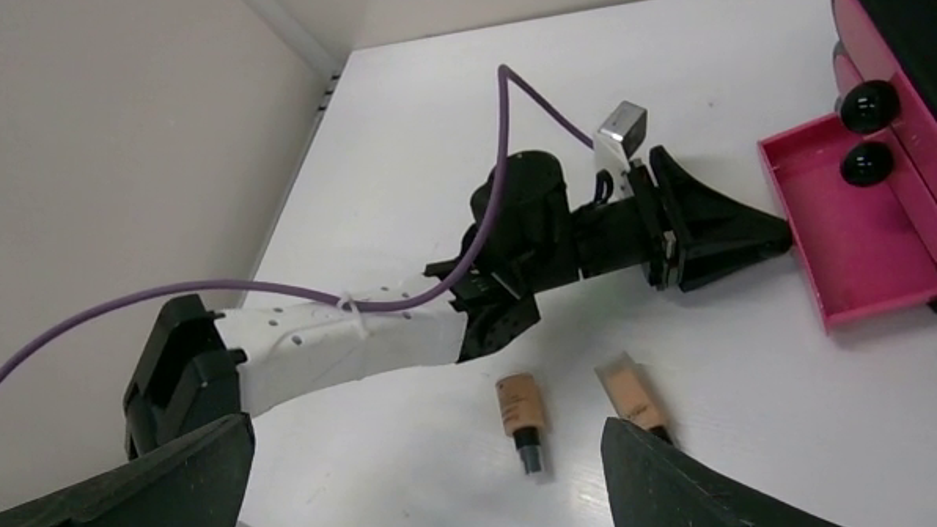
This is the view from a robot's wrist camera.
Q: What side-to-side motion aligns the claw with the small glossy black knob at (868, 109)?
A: Right 248 millimetres
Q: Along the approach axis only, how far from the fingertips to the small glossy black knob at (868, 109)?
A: 256 millimetres
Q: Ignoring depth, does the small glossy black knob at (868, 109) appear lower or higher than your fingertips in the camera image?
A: Higher
